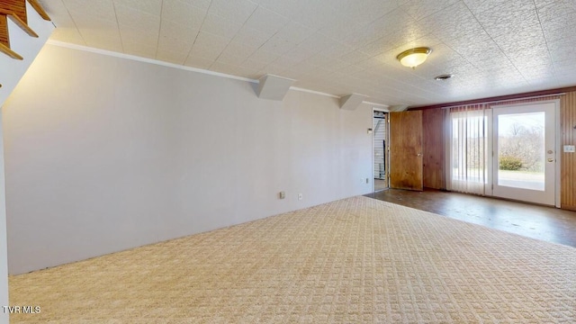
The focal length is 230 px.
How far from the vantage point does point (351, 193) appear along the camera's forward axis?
553cm

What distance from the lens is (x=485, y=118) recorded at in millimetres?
5438

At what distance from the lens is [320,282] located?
7.02 ft

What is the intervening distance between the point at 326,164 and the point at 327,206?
0.92 meters

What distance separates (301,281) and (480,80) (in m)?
4.40

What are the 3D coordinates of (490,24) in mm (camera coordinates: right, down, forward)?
(1833, -1245, 2045)

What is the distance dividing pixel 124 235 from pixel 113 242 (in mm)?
124

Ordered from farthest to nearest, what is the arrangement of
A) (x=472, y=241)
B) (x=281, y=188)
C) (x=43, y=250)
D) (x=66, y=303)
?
(x=281, y=188), (x=472, y=241), (x=43, y=250), (x=66, y=303)

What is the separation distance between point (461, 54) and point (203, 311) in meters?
3.83

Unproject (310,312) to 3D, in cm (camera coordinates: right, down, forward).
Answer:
(17, 117, 175)

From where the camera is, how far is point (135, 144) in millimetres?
2832

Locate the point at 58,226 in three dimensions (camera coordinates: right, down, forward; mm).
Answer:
(-2464, 690, 2416)

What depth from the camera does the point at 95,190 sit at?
2600 millimetres

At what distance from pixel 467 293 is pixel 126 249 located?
12.0ft

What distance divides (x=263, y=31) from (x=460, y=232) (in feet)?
12.2

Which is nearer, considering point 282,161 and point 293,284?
point 293,284

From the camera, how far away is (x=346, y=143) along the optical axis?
17.8 feet

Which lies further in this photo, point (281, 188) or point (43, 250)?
point (281, 188)

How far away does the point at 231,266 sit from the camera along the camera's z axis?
242 cm

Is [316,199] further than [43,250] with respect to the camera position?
Yes

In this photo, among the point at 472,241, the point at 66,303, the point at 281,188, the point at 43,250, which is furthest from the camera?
the point at 281,188

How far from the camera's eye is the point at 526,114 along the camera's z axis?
4.84 m

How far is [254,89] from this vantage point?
3.80 meters
